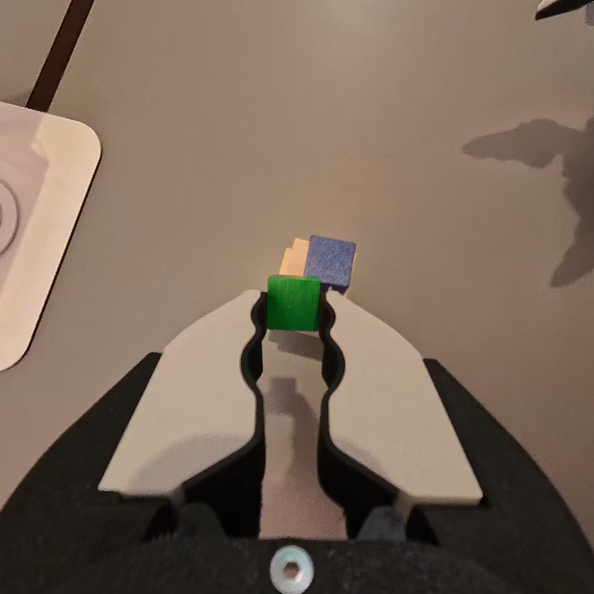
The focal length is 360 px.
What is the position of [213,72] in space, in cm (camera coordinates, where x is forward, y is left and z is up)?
(35.1, 7.8, 20.6)

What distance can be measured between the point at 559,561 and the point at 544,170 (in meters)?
0.374

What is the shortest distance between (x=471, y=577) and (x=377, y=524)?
0.014 meters

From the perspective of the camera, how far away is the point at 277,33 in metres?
0.363

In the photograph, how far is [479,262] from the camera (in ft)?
1.041

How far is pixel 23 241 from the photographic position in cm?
30.5

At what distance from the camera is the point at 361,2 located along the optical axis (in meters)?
0.374

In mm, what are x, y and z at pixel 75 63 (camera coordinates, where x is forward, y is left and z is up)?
(348, 203, 212)

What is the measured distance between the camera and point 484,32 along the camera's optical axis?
37.1cm

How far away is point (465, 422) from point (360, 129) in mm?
323

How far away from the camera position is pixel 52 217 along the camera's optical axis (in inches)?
12.23

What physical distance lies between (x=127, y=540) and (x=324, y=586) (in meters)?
0.031

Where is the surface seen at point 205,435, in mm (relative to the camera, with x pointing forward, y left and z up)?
(70, 18, -28)

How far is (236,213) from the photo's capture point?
321 mm

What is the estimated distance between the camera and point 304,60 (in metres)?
0.357

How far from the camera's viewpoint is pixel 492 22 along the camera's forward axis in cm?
37.4
